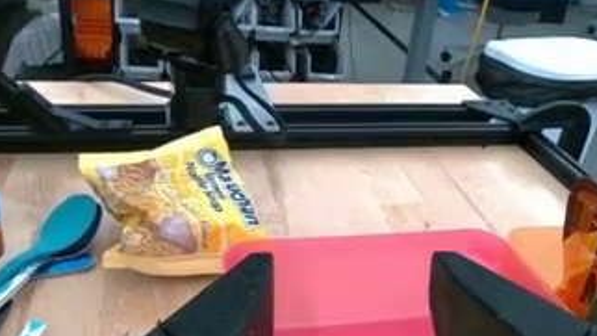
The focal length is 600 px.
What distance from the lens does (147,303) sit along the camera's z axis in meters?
0.412

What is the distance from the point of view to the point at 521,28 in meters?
3.467

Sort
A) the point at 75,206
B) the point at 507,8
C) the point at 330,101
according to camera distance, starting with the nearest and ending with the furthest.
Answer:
the point at 75,206, the point at 330,101, the point at 507,8

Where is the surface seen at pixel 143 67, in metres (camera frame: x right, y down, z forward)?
(-0.597, -0.386, 2.320)

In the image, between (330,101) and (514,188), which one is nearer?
(514,188)

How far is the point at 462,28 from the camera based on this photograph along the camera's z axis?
3.594 m

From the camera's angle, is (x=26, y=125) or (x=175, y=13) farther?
(x=26, y=125)

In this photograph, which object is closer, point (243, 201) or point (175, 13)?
point (243, 201)

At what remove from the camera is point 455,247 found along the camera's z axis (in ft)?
1.321

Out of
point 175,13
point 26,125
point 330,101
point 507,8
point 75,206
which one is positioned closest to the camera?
point 75,206

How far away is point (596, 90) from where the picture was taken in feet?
5.798

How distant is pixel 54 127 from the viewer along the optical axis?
575mm

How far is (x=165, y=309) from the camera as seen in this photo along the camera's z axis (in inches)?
16.06

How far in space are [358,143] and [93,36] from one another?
2.118 m

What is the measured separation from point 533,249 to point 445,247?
58mm

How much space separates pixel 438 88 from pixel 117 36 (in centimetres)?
184.9

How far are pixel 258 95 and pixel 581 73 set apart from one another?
4.578 feet

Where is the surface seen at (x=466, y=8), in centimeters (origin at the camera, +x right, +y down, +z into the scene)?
(101.5, -96.3, 365.0)

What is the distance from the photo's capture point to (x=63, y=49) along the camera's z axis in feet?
8.343

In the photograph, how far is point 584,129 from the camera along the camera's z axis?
709 mm

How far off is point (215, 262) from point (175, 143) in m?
0.129

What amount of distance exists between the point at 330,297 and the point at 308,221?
0.416 ft

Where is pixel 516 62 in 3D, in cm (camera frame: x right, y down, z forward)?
(65.1, -31.5, 180.2)
